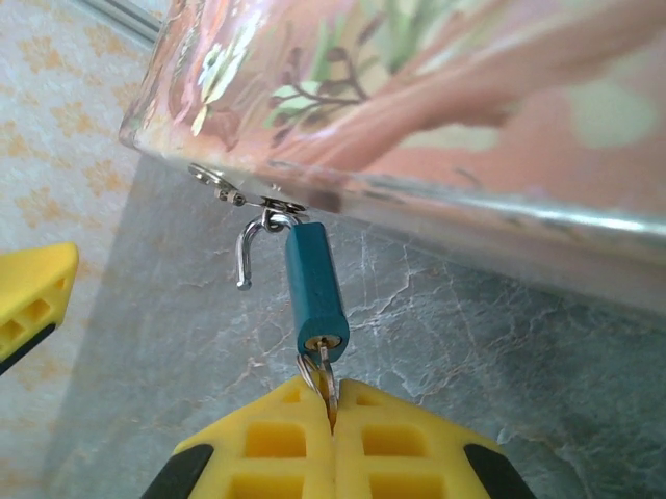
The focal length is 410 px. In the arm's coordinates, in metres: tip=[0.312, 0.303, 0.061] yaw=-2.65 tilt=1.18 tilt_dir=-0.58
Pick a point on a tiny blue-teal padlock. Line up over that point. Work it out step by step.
Tiny blue-teal padlock: at (315, 286)
Where the gripper would land: (452, 412)
Offset right in the picture ~ 0.013 m (as if seen from straight overhead; perspective puts the point's pixel left of the landing spot)
Offset up in the picture ~ 0.019 m
Picture right, in the arm's axes = (cos(yaw), sin(yaw)) = (cos(-2.65), sin(-2.65)) = (-0.882, -0.472)
Picture up, in the arm's axes = (-sin(yaw), cos(yaw)) = (0.472, -0.882)
Move = offset right * picture right + offset up * picture up = 0.013 * (-0.882, -0.472) + 0.019 * (0.472, -0.882) = (-0.002, -0.023) m
New position = tip + move = (0.312, 0.303) + (-0.002, -0.023) = (0.310, 0.280) m
Length of the move = sqrt((-0.002)**2 + (-0.023)**2) = 0.023 m
Lined up before moving (within 0.02 m)? 0.023 >= 0.02, so no
